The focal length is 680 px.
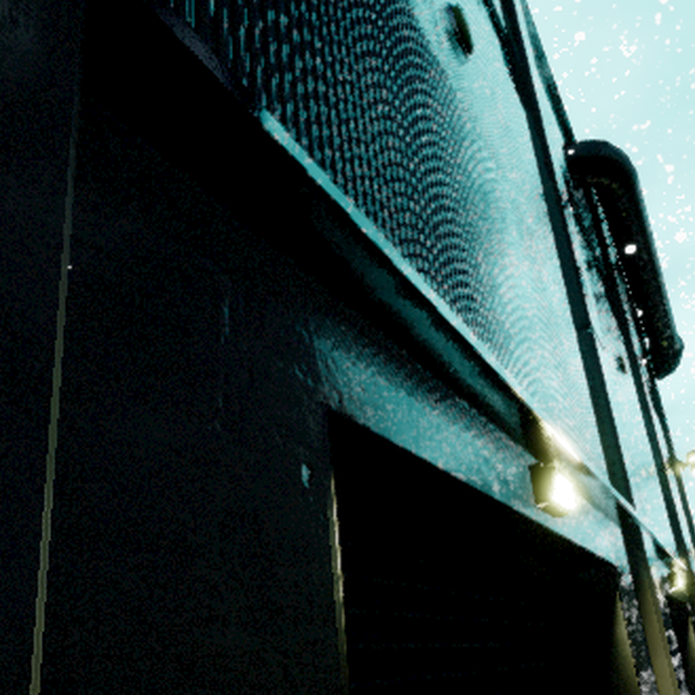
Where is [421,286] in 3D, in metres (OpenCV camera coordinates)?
(0.29, -0.22, 2.53)

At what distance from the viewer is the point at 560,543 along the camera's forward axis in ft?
15.4

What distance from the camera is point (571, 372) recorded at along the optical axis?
22.8ft

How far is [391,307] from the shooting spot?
102 inches

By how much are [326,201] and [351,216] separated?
0.35ft

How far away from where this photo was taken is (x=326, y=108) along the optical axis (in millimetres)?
2984

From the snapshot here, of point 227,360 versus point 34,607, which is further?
point 227,360

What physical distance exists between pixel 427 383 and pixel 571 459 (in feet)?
6.46

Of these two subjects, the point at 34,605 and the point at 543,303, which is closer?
the point at 34,605

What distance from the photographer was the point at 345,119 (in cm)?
315

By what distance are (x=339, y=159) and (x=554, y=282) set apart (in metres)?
5.40

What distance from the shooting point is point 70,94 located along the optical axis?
1.32 meters

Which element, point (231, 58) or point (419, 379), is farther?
point (419, 379)

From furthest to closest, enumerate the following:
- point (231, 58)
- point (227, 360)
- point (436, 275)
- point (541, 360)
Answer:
point (541, 360) → point (436, 275) → point (231, 58) → point (227, 360)

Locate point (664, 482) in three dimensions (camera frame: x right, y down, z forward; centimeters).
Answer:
(716, 303, 1410)

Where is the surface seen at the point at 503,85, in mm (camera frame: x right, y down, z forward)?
(1974, -3163, 8546)

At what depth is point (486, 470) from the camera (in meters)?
3.40

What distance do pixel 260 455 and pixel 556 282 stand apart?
267 inches

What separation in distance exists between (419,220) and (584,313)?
5.20 meters

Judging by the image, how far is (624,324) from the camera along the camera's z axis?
52.7ft

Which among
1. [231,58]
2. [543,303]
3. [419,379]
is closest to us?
[231,58]

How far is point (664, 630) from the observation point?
20.9ft

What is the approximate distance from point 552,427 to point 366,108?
79.4 inches
